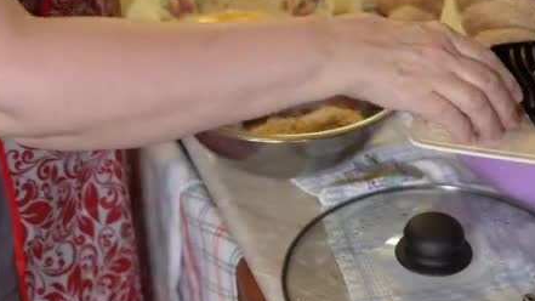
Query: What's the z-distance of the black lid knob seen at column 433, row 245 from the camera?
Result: approximately 1125mm
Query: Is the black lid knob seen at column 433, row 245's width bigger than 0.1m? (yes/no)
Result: no
